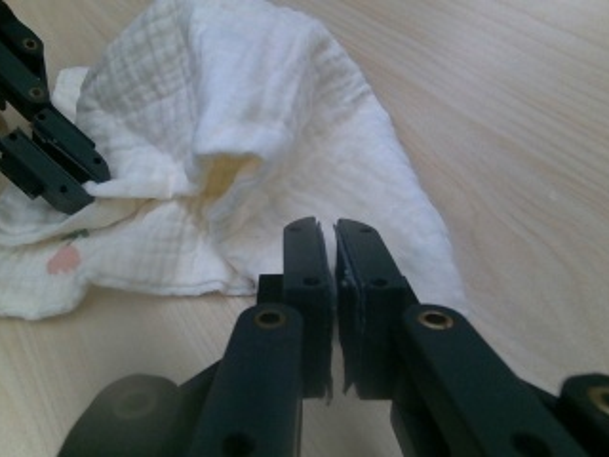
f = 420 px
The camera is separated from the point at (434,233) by five inches.
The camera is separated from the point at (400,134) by seven inches.
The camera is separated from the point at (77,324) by six inches.
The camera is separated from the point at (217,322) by six inches.
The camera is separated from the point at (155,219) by six inches.
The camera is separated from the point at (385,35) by nine inches.
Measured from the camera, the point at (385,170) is six inches away.
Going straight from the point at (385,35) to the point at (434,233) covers six inches.
